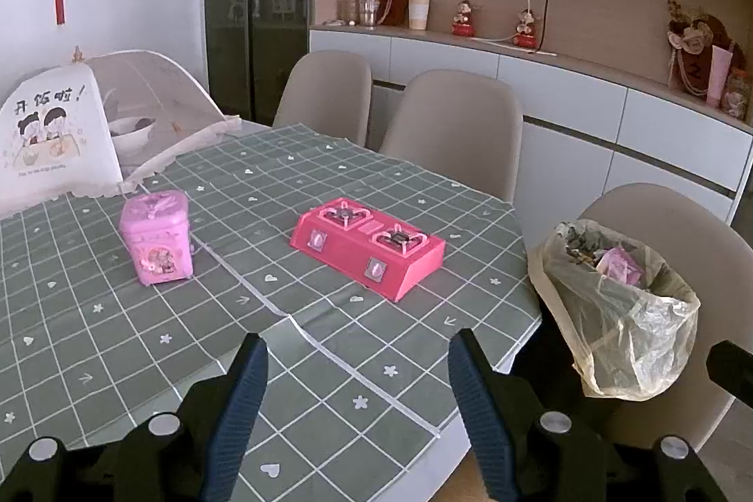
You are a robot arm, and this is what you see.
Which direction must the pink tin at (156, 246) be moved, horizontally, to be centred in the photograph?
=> right
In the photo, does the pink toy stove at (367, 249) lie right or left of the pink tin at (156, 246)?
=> right
